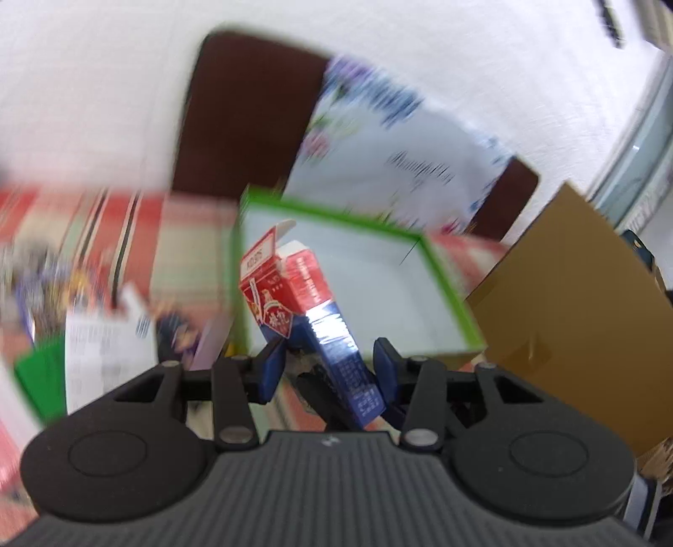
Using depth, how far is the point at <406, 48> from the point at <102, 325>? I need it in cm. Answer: Roughly 48.5 centimetres.
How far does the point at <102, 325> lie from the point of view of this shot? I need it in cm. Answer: Roughly 17.7 centimetres.
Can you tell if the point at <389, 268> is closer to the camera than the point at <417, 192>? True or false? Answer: True.
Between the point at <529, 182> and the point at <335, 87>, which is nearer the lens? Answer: The point at <335, 87>.
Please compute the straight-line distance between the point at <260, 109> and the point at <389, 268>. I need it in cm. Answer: Roughly 28.7 centimetres.
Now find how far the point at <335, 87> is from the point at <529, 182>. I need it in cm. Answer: Roughly 58.2 centimetres.
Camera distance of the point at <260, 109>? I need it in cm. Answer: Roughly 35.2 centimetres.
